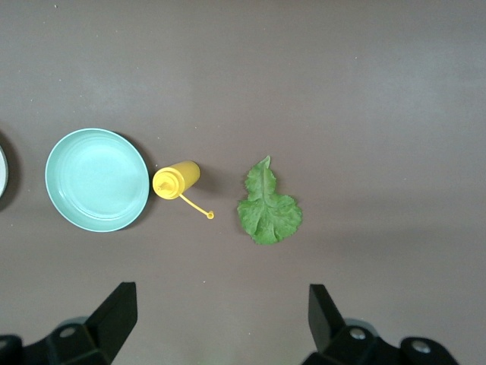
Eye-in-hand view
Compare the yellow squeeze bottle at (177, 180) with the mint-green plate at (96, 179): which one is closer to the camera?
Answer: the yellow squeeze bottle
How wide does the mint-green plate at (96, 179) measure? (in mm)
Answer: approx. 198 mm
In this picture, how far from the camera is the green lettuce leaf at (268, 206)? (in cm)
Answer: approx. 55.9 cm
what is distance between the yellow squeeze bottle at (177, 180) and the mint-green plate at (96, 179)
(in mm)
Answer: approx. 240 mm
